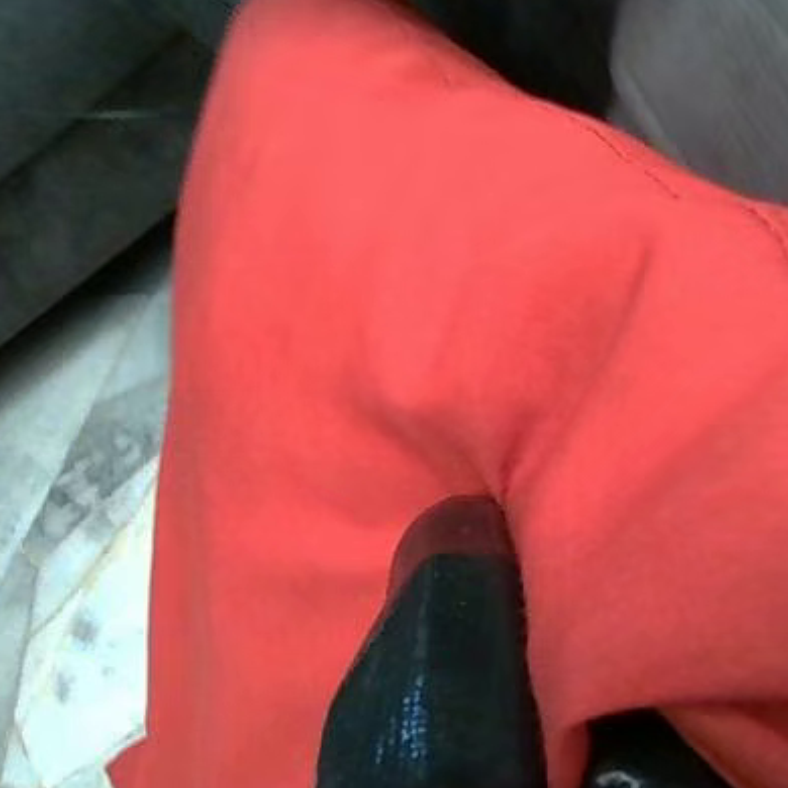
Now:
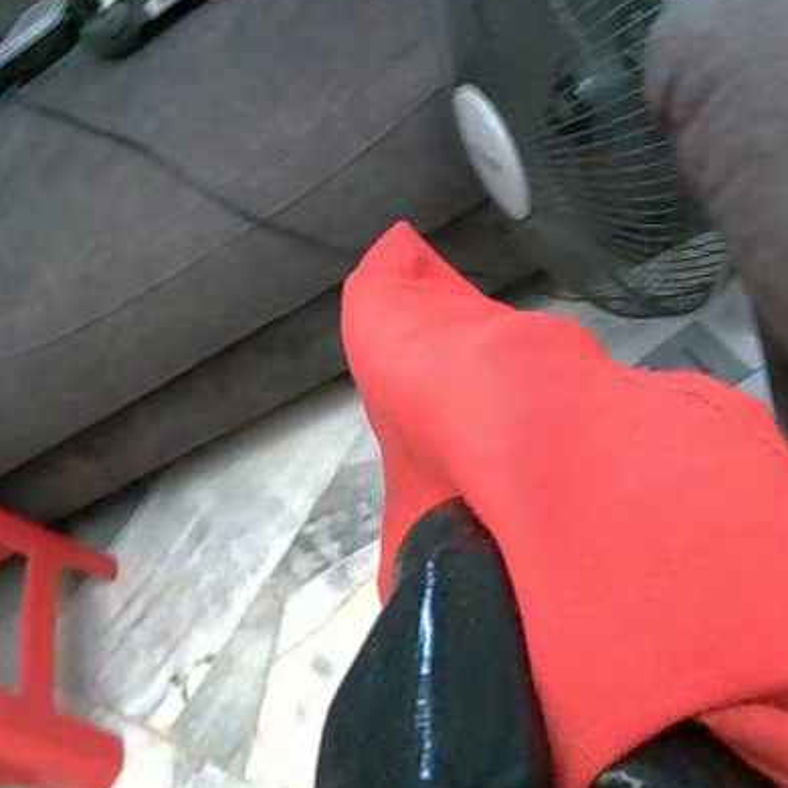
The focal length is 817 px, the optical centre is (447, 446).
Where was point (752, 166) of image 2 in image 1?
out of view
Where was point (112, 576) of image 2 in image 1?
out of view
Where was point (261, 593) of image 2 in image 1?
[13, 565]
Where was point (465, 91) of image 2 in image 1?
out of view
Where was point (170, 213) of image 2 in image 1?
out of view
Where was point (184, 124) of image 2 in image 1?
out of view
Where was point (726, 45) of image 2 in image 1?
out of view
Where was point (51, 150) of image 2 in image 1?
out of view
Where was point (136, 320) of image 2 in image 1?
out of view
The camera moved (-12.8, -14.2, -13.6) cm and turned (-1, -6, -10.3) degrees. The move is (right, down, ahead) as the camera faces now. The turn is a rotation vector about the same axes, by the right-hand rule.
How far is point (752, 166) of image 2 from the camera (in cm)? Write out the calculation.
In image 1: out of view, so can't triangulate
Depth ≈ 28.2 cm
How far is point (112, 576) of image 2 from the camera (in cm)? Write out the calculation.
In image 1: out of view, so can't triangulate
Depth ≈ 107.7 cm
